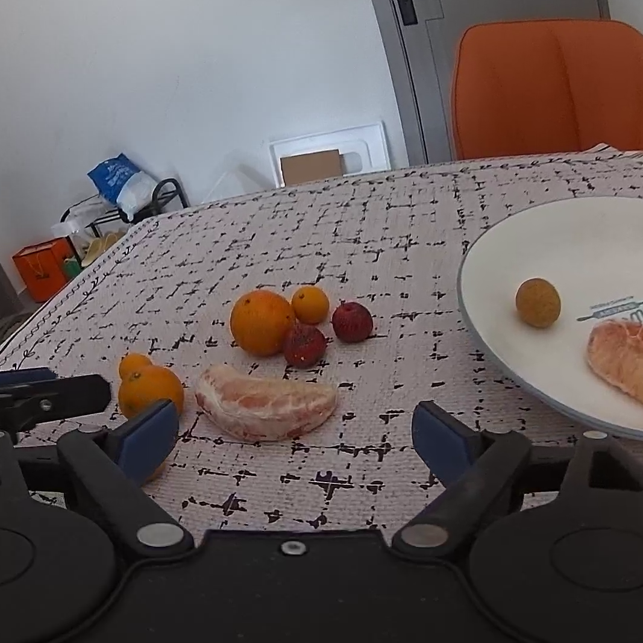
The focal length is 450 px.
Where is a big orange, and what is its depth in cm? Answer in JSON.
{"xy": [262, 317], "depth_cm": 26.8}
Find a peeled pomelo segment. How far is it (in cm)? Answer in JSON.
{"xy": [637, 358], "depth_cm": 16.2}
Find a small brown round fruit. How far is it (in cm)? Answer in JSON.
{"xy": [537, 298], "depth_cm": 21.3}
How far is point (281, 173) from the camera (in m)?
1.772
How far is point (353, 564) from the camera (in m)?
0.052
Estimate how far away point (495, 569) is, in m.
0.046
